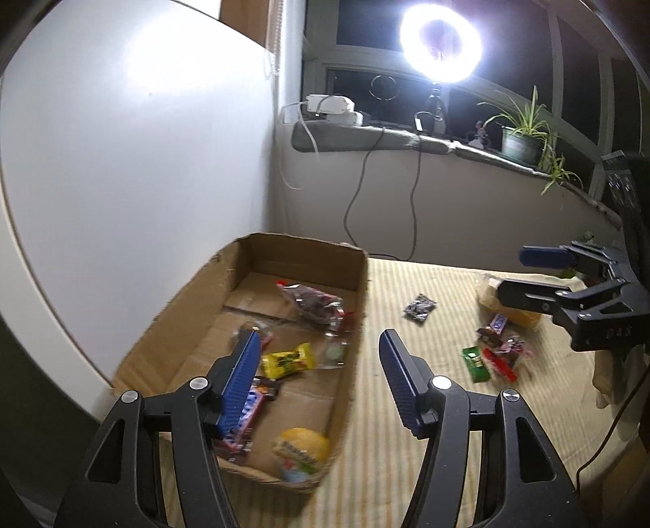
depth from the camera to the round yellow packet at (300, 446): 144 millimeters.
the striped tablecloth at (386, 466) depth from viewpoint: 148 millimeters.
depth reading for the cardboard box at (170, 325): 201 millimeters.
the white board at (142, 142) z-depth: 175 millimeters.
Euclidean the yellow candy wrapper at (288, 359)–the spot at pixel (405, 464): 144 millimeters.
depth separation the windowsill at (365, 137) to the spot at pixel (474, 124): 468 millimeters.
